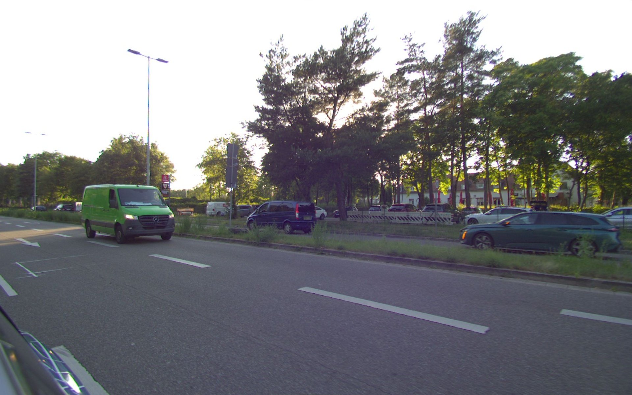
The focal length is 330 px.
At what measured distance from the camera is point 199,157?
6043 cm

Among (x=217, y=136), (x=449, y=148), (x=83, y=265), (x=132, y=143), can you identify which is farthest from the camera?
(x=132, y=143)

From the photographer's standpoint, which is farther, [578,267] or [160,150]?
[160,150]

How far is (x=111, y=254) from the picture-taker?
10.1 meters

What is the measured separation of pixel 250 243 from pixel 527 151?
101ft

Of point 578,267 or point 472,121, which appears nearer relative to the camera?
point 578,267

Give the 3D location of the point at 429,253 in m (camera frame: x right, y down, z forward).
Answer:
(2.84, 1.32, 7.86)

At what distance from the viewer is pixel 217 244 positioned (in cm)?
1238

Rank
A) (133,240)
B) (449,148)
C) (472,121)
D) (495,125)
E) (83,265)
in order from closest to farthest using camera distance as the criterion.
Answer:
(83,265)
(133,240)
(495,125)
(472,121)
(449,148)

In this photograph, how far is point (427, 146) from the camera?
130 ft

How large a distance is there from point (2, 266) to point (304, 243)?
307 inches

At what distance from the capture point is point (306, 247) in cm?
997

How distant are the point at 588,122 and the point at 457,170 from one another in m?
15.6

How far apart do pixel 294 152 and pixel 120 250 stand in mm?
14887

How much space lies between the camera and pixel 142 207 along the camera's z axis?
14.1m

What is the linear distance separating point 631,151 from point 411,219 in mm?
17867

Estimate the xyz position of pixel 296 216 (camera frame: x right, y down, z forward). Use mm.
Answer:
(-803, 1087, 18130)

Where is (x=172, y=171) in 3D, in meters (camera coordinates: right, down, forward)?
(-25.84, -4.56, 61.30)

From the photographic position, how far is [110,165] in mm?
59286

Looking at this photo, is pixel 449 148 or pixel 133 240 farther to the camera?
pixel 449 148

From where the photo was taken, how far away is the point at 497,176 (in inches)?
1663

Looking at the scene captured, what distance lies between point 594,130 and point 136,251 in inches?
1402

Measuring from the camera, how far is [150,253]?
1017 centimetres
